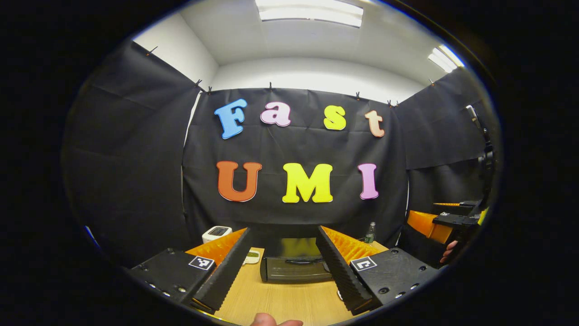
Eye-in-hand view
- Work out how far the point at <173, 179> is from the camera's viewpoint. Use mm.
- 723 mm
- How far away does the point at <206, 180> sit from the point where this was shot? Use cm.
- 85.9 cm
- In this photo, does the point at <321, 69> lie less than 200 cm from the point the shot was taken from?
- yes
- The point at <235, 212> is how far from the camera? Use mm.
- 859 mm
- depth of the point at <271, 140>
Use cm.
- 95.1 cm
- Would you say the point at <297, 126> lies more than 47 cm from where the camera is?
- yes
